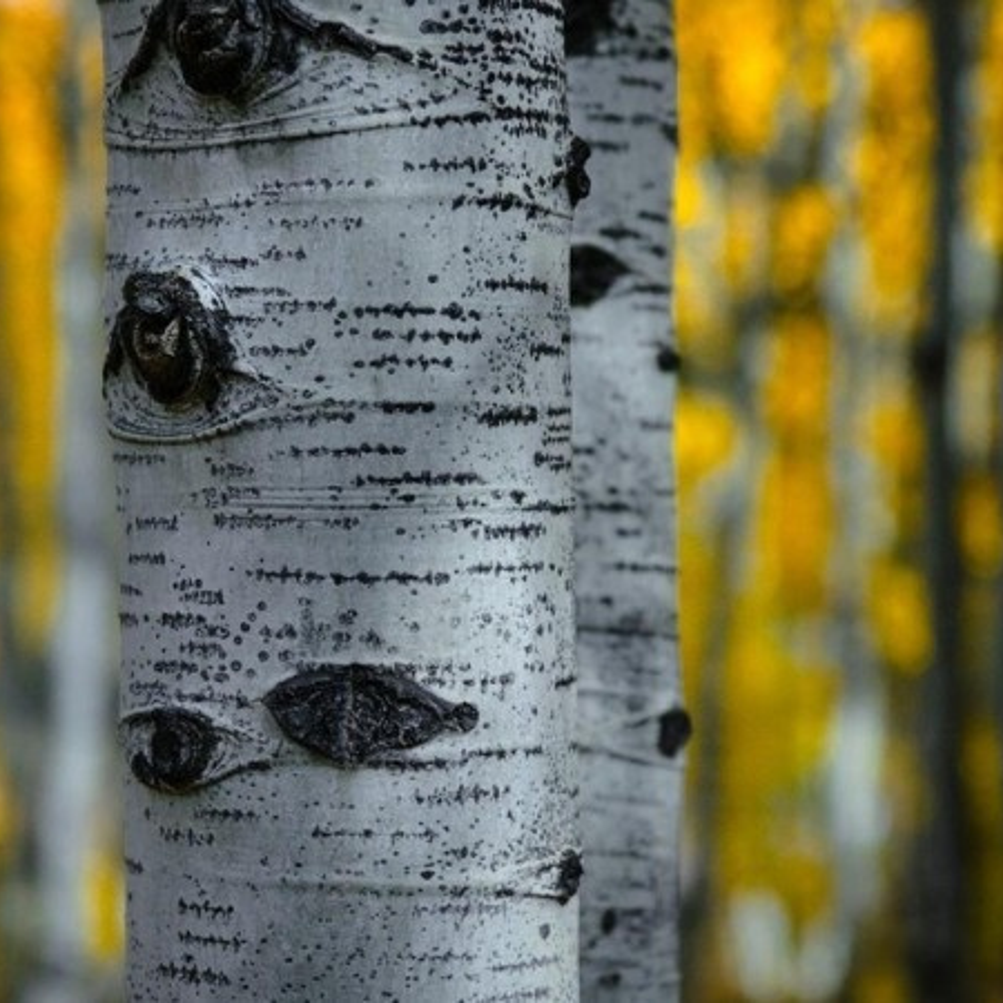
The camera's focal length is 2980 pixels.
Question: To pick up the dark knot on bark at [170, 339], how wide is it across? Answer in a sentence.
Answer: Measured across, the dark knot on bark at [170, 339] comes to 0.06 meters.

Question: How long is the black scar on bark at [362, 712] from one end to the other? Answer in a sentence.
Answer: The maximum extent of the black scar on bark at [362, 712] is roughly 0.09 meters.

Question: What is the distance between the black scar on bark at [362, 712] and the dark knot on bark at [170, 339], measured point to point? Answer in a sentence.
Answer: The estimated distance from the dark knot on bark at [170, 339] to the black scar on bark at [362, 712] is 0.18 meters.

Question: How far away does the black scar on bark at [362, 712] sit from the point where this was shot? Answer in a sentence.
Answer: The camera is separated from the black scar on bark at [362, 712] by 1.23 meters.

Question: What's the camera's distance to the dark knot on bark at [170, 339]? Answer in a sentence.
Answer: From where the picture was taken, the dark knot on bark at [170, 339] is about 1.26 meters away.

